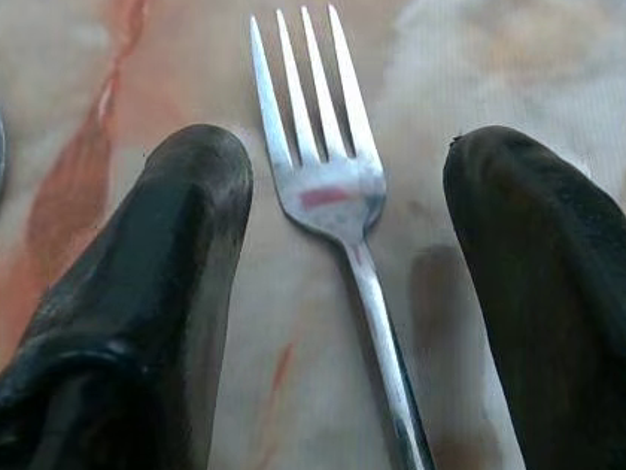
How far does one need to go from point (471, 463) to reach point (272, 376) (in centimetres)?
3.7

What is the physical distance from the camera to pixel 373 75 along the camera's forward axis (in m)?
0.142

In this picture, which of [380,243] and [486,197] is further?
[380,243]

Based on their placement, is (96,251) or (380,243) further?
(380,243)

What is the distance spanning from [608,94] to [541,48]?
0.80 inches

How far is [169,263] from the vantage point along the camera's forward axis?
63 mm

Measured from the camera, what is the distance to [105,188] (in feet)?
0.421

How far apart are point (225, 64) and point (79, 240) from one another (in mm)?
55

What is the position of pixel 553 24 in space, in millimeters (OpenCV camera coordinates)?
(62, -55, 151)

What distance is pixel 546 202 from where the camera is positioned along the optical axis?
0.233 feet

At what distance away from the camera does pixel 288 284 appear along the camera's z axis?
0.379ft

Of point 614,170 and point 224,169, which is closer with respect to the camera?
point 224,169

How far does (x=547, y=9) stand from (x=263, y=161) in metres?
0.088

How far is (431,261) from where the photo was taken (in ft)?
0.384

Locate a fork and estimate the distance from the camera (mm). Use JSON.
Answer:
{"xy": [343, 229], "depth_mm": 120}

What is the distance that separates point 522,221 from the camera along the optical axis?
0.076 m

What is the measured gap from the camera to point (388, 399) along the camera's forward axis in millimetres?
104

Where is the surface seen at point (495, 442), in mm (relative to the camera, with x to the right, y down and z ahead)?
(31, 35, 100)
